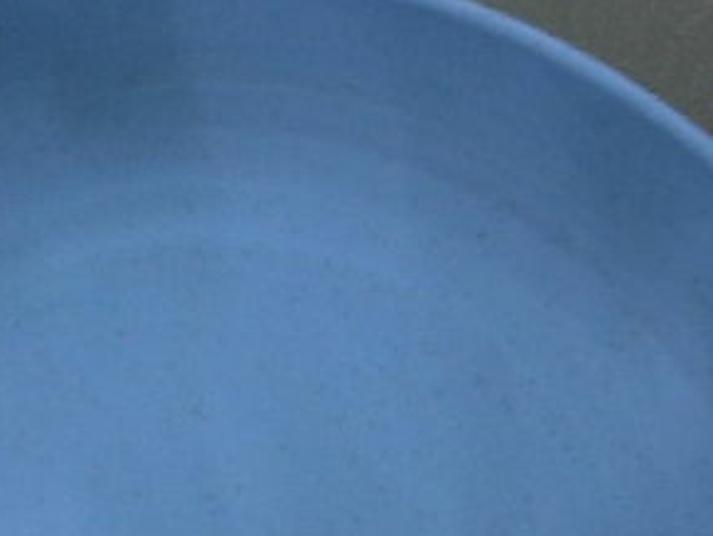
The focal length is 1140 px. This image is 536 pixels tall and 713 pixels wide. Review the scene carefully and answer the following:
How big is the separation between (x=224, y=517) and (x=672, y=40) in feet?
0.326

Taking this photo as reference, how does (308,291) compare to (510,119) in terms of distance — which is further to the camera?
(308,291)

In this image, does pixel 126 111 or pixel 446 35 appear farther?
pixel 126 111

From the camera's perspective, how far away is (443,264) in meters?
0.172

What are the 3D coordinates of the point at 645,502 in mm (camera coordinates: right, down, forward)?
(42, 34, 167)

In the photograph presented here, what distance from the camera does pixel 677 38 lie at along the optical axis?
0.169 metres

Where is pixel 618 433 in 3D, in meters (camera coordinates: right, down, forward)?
(0.038, 0.024, 0.167)

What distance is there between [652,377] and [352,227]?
0.161ft

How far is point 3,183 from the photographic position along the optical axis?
0.583ft

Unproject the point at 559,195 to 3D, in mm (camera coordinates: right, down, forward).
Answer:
(29, -10, 161)

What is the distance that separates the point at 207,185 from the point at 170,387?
33mm

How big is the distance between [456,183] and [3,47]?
0.068 meters

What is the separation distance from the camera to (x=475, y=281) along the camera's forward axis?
0.561 ft

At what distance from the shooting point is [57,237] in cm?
18.1

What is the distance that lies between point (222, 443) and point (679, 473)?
69mm

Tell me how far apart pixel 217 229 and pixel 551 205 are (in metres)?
0.052

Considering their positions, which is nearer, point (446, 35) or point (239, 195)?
point (446, 35)

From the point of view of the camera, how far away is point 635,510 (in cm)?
16.8

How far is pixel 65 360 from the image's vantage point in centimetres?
18.2

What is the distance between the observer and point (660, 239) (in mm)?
155

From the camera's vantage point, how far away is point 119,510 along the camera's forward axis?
0.593 ft
